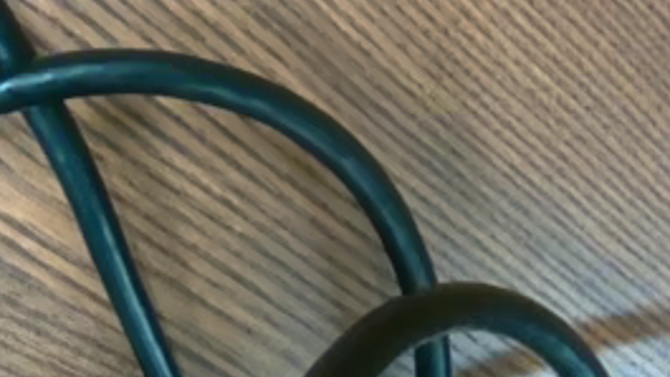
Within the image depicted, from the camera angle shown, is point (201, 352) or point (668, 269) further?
point (668, 269)

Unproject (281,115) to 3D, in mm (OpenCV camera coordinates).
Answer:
(-8, -10, 120)

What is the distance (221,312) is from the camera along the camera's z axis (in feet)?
0.433

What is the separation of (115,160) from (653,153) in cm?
9.6

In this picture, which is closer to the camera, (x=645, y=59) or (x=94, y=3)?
(x=94, y=3)

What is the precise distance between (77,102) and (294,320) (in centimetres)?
5.0

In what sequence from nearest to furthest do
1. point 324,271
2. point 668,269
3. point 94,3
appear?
point 94,3, point 324,271, point 668,269

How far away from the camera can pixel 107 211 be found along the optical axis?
4.68 inches

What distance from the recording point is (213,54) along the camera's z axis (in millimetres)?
124

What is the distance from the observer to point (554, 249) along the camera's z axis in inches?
6.01

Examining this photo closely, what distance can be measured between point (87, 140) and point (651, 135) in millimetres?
99

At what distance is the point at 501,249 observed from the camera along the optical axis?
0.148 meters

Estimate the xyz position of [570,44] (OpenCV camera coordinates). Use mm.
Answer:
(39, -23, 145)

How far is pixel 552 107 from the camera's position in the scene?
14.6 centimetres

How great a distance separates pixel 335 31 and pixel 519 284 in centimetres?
5.7

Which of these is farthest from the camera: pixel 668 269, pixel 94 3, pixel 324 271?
pixel 668 269

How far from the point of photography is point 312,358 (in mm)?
139

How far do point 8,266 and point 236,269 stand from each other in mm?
35

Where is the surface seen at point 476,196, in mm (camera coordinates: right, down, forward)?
(24, 2, 145)

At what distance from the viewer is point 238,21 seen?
4.88 inches

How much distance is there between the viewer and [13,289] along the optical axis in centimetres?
11.9
